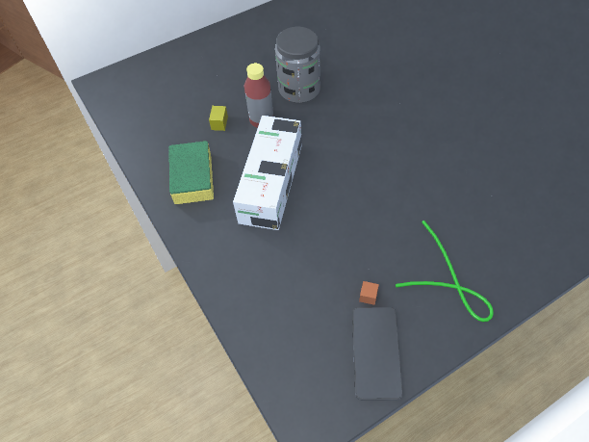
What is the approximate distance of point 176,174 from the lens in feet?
3.359

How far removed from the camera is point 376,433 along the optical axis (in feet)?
5.402

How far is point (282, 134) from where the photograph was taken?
3.360 ft

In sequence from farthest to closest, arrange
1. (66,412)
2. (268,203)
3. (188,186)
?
1. (66,412)
2. (188,186)
3. (268,203)

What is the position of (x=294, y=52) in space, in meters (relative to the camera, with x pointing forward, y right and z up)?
(1.054, 0.001, 0.319)

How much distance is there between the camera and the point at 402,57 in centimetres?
122.4

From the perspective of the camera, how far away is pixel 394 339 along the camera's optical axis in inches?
34.21

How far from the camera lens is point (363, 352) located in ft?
2.821

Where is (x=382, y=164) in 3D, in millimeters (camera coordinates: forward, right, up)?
(1066, 170, 110)

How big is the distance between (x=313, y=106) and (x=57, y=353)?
48.83 inches

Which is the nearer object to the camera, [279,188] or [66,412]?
[279,188]

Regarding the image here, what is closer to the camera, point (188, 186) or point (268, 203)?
point (268, 203)

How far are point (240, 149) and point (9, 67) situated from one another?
76.78 inches

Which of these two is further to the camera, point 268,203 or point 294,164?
point 294,164

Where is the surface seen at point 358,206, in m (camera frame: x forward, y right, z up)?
(1.016, 0.118, 0.027)

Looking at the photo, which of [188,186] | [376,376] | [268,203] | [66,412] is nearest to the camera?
[376,376]

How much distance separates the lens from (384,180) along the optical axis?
1.045 metres

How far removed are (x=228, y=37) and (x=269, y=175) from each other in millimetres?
471

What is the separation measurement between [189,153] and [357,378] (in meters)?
0.512

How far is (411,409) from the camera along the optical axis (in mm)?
1679

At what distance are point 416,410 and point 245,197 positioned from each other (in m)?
1.054

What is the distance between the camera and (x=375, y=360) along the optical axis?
852 millimetres

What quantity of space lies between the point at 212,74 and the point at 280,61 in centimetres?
20.3
